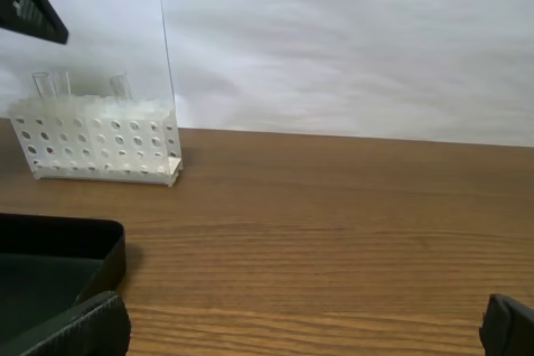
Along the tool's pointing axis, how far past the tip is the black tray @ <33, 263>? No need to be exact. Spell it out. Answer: Nineteen centimetres
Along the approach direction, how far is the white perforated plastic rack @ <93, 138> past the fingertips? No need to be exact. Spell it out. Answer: Thirty-four centimetres
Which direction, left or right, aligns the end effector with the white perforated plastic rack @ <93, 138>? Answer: Left
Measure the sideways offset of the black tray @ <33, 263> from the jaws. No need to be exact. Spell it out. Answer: Twenty-five centimetres left
